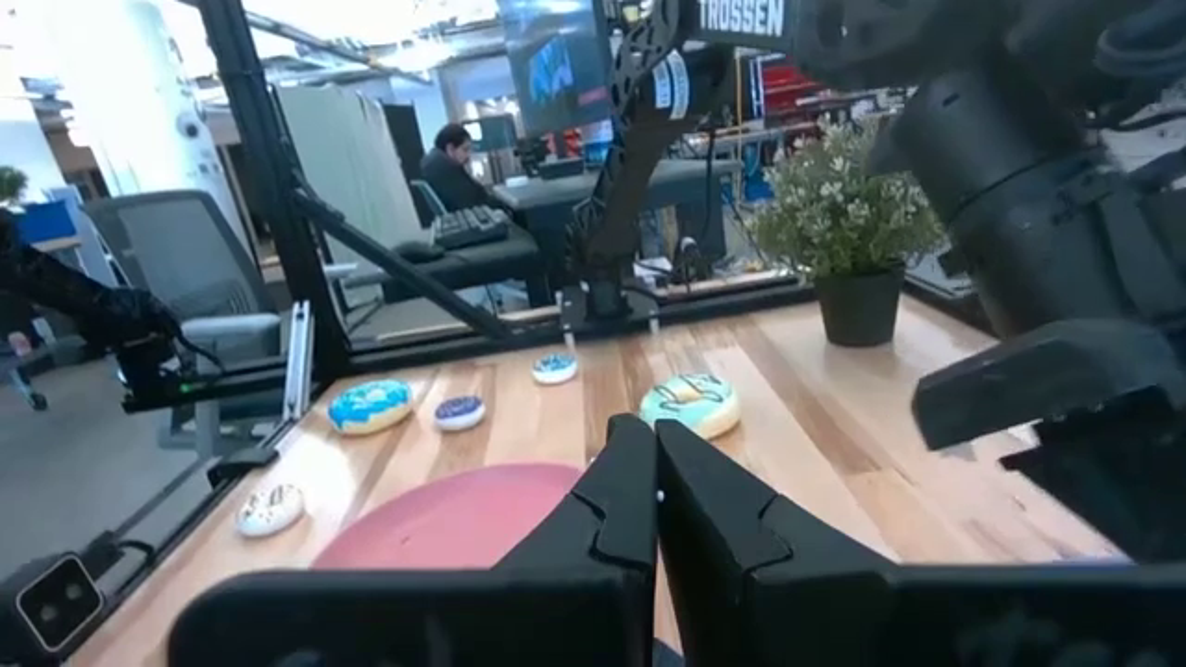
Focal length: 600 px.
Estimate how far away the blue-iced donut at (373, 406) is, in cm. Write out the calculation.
Actual span: about 7.9 cm
Edge pixels: (331, 417), (410, 397)
Apparent span = sqrt((410 - 331)^2 + (417 - 397)^2) = 81 px
Distance from the camera = focal length * actual span / apparent span = 600 * 7.9 / 81 = 58.5 cm
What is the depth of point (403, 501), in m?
0.421
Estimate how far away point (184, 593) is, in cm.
40.5
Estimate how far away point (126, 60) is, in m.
2.947
